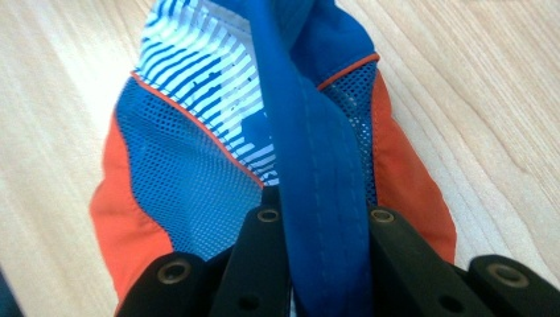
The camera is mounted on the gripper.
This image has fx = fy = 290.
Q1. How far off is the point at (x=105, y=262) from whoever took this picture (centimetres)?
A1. The point at (x=105, y=262) sits about 14.2 centimetres away.

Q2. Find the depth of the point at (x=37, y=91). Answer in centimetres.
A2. I'd estimate 15.7 centimetres.

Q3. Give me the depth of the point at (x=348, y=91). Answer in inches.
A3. 4.1 inches or so.

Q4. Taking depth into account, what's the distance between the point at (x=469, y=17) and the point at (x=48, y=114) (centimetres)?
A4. roughly 23.7 centimetres

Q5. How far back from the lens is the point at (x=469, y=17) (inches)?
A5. Depth: 6.1 inches.

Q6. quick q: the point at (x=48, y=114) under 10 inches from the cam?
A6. yes

